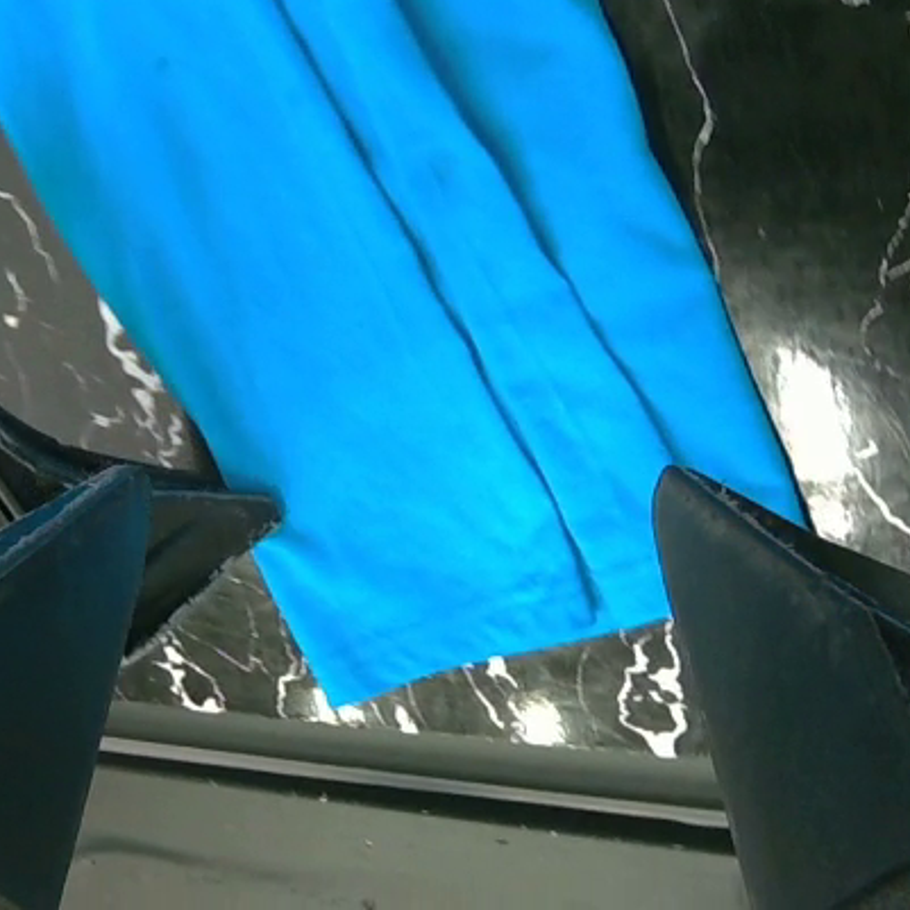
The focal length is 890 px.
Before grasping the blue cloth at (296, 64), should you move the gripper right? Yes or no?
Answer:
no
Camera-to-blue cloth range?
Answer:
28.1 centimeters
